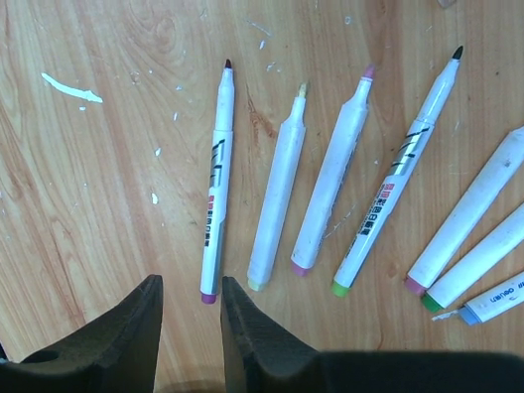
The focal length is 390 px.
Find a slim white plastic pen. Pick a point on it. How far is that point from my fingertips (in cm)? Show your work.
Where the fingertips would meet: at (190, 286), depth ≈ 14.9 cm
Slim white plastic pen: at (222, 134), depth ≈ 19.3 cm
Forward = object depth − fingertip depth = 19.3 − 14.9 = 4.4 cm
Right of the fingertips ≈ 1.4 cm
Down from the fingertips ≈ -7.0 cm
Total distance = √(forward² + right² + down²) = √(4.4² + 1.4² + (-7.0)²) = 8.4 cm
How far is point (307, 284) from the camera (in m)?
0.228
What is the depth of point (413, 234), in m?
0.211
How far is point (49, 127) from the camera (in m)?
0.210
